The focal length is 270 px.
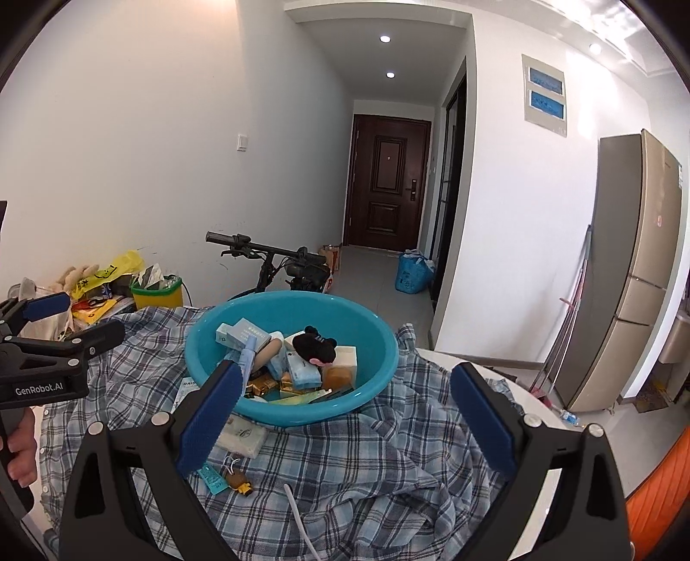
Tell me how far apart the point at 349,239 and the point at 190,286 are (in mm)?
3457

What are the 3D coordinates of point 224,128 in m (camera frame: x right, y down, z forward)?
(-0.603, -0.803, 1.059)

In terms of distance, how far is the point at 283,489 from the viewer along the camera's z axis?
0.837 feet

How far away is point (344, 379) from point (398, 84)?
3.65 metres

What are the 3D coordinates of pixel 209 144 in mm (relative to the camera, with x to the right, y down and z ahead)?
(-633, -681, 1002)

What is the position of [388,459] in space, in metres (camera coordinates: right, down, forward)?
(0.059, 0.226, 0.296)

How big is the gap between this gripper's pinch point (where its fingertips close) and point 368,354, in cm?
34.7

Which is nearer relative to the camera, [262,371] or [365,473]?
[365,473]

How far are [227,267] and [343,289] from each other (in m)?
1.52

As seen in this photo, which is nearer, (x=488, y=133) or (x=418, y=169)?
(x=488, y=133)

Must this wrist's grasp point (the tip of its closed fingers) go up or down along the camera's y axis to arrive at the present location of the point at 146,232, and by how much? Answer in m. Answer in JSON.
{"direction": "up", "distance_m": 0.250}

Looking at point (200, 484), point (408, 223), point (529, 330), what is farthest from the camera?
point (408, 223)

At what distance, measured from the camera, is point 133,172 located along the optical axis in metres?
0.65

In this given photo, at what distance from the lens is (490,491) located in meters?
0.24

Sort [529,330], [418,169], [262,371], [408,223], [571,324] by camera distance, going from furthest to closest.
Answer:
[408,223] → [418,169] → [529,330] → [571,324] → [262,371]

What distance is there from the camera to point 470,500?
0.745 ft

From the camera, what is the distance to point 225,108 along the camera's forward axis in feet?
3.30

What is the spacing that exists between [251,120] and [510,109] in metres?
1.52

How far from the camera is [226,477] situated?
240 mm

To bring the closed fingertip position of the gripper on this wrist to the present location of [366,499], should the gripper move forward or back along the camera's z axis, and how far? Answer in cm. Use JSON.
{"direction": "forward", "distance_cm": 12.5}

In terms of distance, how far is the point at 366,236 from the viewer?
4.29 m

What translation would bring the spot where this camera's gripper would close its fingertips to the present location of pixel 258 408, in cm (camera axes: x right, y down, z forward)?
(-9.8, 10.0, 14.0)

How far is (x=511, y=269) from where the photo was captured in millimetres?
1415

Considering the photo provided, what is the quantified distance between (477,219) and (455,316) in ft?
2.08

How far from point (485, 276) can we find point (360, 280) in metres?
1.71

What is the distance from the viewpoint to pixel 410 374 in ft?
1.57
